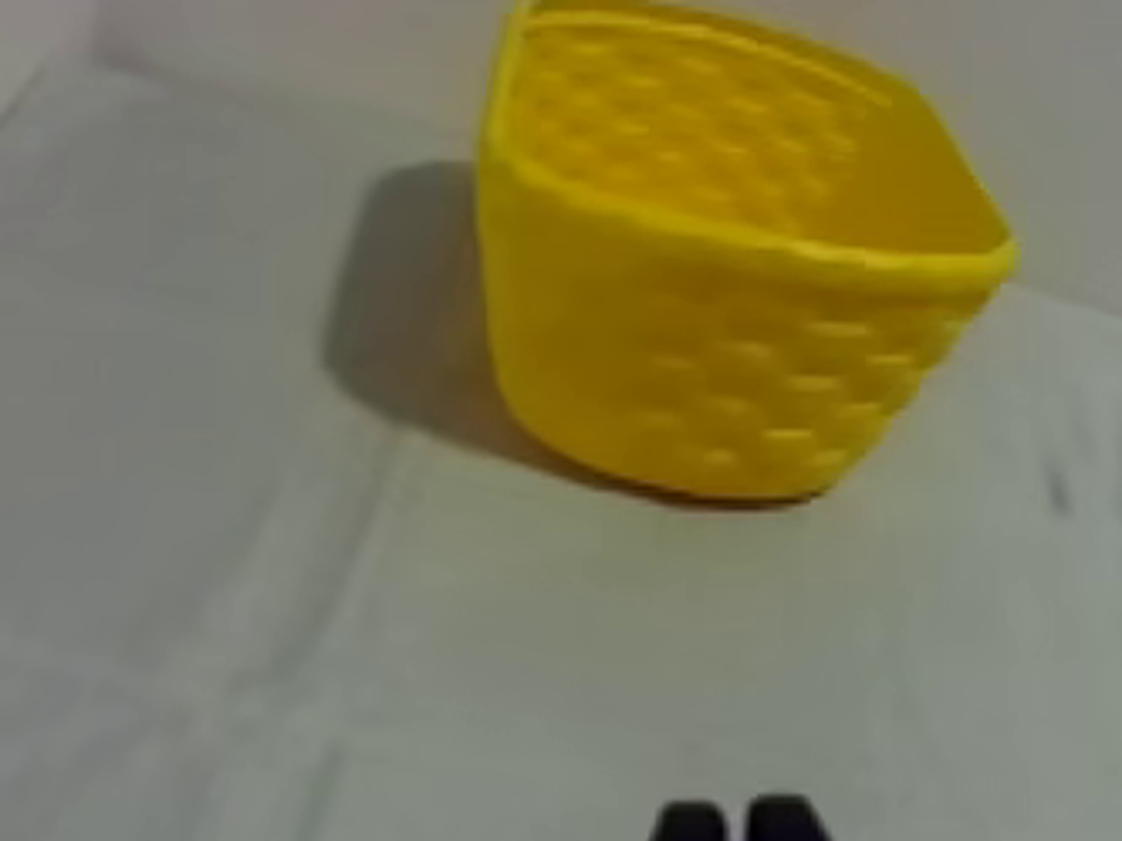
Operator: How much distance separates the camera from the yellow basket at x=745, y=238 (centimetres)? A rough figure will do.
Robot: 39 cm
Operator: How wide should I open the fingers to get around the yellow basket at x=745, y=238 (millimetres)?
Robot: 169 mm
